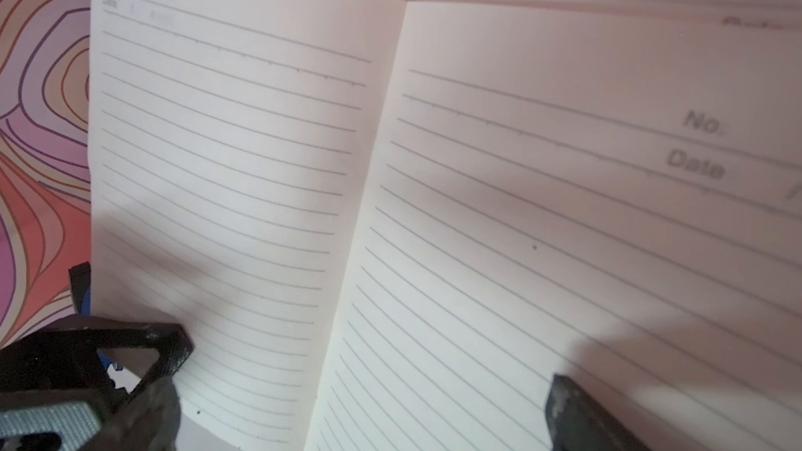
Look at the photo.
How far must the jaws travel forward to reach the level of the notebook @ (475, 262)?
around 0.039 m
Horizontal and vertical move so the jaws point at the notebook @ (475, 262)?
right: 0.035 m, up: 0.010 m
